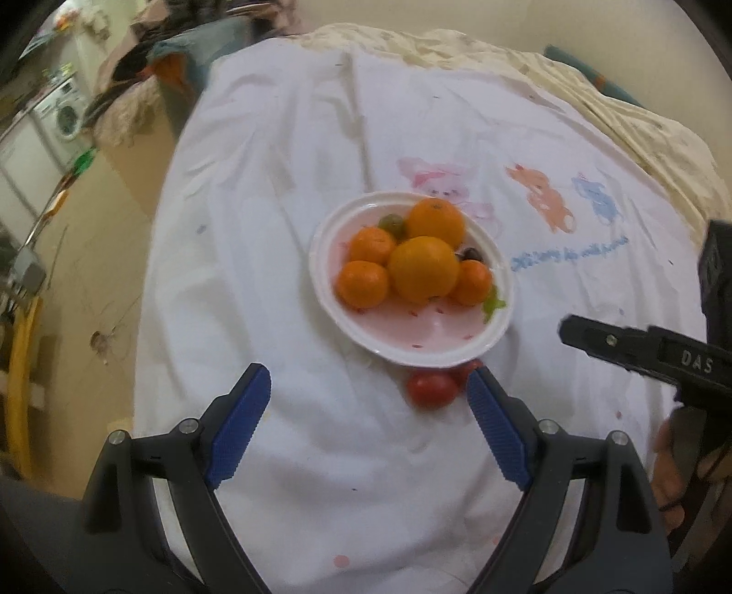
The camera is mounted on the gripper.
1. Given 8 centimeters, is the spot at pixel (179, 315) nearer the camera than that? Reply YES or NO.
NO
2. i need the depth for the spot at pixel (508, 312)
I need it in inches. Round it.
9 inches
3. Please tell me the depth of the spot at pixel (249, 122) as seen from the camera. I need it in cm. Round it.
33 centimeters
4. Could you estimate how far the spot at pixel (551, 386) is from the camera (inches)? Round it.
9 inches
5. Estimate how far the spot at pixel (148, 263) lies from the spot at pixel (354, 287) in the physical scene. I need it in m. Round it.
0.24 meters
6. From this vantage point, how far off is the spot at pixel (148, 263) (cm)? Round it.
25 centimeters
